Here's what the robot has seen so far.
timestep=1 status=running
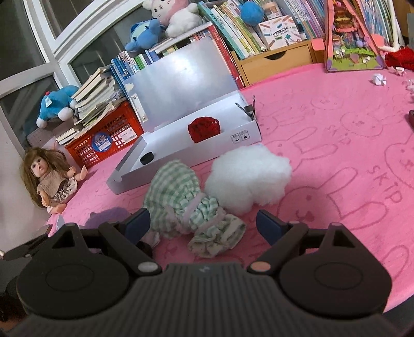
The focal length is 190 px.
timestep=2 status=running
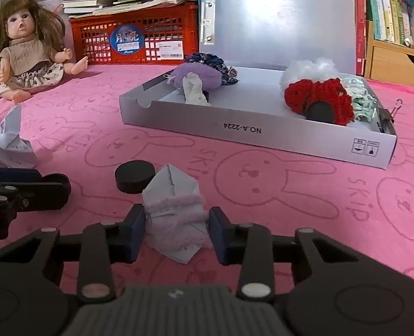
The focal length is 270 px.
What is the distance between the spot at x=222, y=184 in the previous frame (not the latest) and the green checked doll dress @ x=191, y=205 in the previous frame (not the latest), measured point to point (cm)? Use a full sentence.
The distance from the spot at x=222, y=184 in the previous frame (not the latest) to the green checked doll dress @ x=191, y=205 in the previous frame (not the latest) is 5.5 cm.
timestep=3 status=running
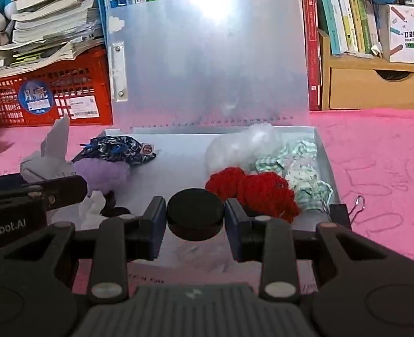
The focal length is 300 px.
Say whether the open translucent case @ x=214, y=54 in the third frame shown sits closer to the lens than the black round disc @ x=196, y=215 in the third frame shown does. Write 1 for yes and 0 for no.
0
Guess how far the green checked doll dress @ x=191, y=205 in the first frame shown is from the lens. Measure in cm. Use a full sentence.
Along the camera's viewing axis, the green checked doll dress @ x=191, y=205 in the first frame shown is 12.9 cm out.
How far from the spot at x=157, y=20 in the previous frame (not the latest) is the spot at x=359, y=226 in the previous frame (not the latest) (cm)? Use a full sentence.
The distance separating the spot at x=359, y=226 in the previous frame (not the latest) and the spot at x=157, y=20 in the previous frame (not the latest) is roughly 58.0 cm.
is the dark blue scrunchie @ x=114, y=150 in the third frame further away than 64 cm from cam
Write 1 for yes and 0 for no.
0
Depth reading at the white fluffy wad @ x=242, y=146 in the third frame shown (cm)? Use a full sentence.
The white fluffy wad @ x=242, y=146 in the third frame shown sits 30.1 cm from the camera.
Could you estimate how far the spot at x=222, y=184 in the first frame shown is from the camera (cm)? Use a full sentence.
The distance between the camera and the spot at x=222, y=184 in the first frame shown comes out to 17.8 cm.
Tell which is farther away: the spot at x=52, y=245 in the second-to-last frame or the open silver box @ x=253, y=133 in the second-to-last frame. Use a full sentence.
Of the two, the spot at x=52, y=245 in the second-to-last frame and the open silver box @ x=253, y=133 in the second-to-last frame, the farther is the open silver box @ x=253, y=133 in the second-to-last frame.
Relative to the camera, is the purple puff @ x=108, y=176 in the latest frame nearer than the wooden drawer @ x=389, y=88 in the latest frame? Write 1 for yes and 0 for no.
1
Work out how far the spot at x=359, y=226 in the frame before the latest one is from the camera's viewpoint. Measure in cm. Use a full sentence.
The camera sees the spot at x=359, y=226 in the frame before the latest one at a depth of 17.4 cm.
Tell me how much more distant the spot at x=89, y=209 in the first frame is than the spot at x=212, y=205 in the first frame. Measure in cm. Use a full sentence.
The depth of the spot at x=89, y=209 in the first frame exceeds that of the spot at x=212, y=205 in the first frame by 24.3 cm.
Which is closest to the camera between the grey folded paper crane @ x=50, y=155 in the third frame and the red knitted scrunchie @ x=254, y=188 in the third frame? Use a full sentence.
Between the grey folded paper crane @ x=50, y=155 in the third frame and the red knitted scrunchie @ x=254, y=188 in the third frame, the one that comes first in depth is the grey folded paper crane.
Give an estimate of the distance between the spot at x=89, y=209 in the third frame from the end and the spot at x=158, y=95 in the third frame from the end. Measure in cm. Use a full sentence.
The segment joining the spot at x=89, y=209 in the third frame from the end and the spot at x=158, y=95 in the third frame from the end has a length of 38.9 cm.
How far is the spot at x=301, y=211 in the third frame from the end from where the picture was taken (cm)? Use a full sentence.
The estimated depth of the spot at x=301, y=211 in the third frame from the end from the camera is 16.0 cm.
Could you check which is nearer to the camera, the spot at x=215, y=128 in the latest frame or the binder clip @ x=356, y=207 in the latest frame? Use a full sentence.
Comparing the spot at x=215, y=128 in the latest frame and the binder clip @ x=356, y=207 in the latest frame, the smaller distance from the camera belongs to the binder clip @ x=356, y=207 in the latest frame.
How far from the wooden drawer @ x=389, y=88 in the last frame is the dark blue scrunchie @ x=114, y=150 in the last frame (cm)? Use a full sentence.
The actual distance between the dark blue scrunchie @ x=114, y=150 in the last frame and the wooden drawer @ x=389, y=88 in the last frame is close to 43.2 cm.
